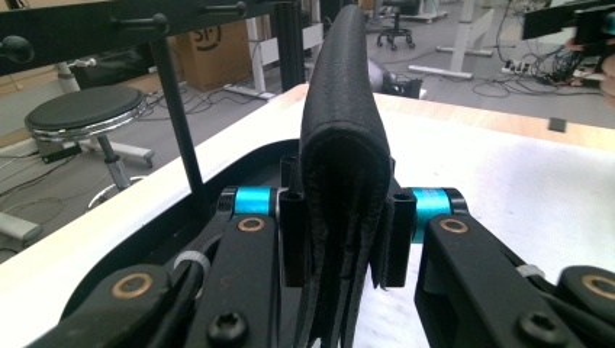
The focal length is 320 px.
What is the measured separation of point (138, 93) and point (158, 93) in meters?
1.66

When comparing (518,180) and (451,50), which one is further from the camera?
(451,50)

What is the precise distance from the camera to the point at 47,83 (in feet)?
4.62

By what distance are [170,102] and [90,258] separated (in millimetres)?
175

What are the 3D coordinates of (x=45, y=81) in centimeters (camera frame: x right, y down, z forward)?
(-117.9, -41.5, 140.5)

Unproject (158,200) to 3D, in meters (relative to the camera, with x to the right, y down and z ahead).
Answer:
(-0.172, 0.031, 0.362)

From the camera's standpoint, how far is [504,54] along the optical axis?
2.72 metres

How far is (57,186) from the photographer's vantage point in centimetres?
148.3

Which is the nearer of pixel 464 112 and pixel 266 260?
pixel 266 260

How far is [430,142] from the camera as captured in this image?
411 mm

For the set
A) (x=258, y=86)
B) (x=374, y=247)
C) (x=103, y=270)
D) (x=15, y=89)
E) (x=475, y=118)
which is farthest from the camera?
(x=258, y=86)

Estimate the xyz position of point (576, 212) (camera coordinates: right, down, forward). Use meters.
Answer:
(0.252, 0.036, 0.293)

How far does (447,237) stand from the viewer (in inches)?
2.73

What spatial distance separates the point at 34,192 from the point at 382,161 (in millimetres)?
1898

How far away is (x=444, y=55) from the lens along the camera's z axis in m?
2.87

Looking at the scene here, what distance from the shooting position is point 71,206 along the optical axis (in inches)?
53.32

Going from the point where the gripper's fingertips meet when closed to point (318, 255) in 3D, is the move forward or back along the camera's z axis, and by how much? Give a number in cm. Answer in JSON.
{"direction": "back", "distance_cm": 3.3}

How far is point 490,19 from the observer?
2702 mm

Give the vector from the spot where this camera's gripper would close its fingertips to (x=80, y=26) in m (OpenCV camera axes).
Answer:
(-0.129, -0.085, 0.050)

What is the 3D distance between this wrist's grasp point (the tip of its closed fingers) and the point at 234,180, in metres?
0.24

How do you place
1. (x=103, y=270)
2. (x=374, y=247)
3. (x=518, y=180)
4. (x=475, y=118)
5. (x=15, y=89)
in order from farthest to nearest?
(x=15, y=89)
(x=475, y=118)
(x=518, y=180)
(x=103, y=270)
(x=374, y=247)

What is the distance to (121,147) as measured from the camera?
1639 mm

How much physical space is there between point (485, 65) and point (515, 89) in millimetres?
525

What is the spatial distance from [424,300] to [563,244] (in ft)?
0.87

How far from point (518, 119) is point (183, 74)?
8.406ft

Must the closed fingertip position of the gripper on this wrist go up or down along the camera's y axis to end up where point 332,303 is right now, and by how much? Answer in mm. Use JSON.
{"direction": "down", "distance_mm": 29}
